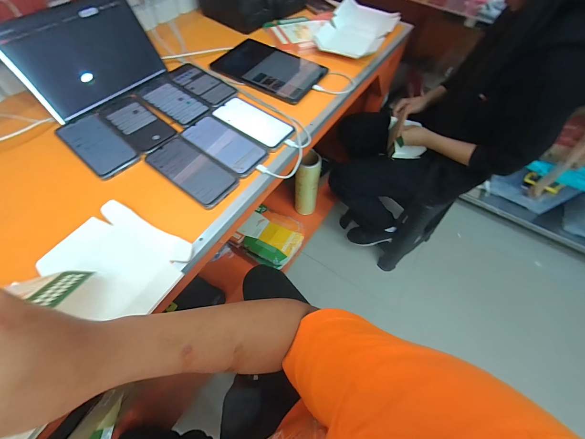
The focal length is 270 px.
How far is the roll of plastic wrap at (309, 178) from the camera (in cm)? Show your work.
Edge pixels: (311, 149), (301, 214)
True size parallel to the image plane ≈ 27.4 cm
Size in the image = sqrt((311 - 301)^2 + (214 - 149)^2) = 66 px
Depth = focal length * true size / size in the image = 270 * 27.4 / 66 = 112.1 cm
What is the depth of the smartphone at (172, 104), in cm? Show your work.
Edge pixels: (146, 83), (198, 118)
True size parallel to the image plane ≈ 13.5 cm
Size in the image = sqrt((198 - 146)^2 + (118 - 83)^2) = 63 px
Depth = focal length * true size / size in the image = 270 * 13.5 / 63 = 57.9 cm
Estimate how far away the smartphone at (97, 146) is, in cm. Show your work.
Edge pixels: (72, 122), (122, 170)
True size parallel to the image plane ≈ 12.9 cm
Size in the image = sqrt((122 - 72)^2 + (170 - 122)^2) = 69 px
Depth = focal length * true size / size in the image = 270 * 12.9 / 69 = 50.5 cm
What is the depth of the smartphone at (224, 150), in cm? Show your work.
Edge pixels: (192, 125), (255, 167)
True size parallel to the image plane ≈ 14.6 cm
Size in the image = sqrt((255 - 192)^2 + (167 - 125)^2) = 76 px
Depth = focal length * true size / size in the image = 270 * 14.6 / 76 = 51.9 cm
